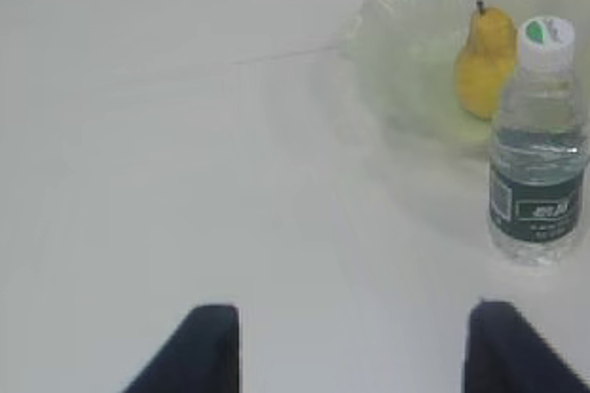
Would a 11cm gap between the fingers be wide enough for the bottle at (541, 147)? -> yes
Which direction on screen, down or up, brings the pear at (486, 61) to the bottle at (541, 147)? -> down
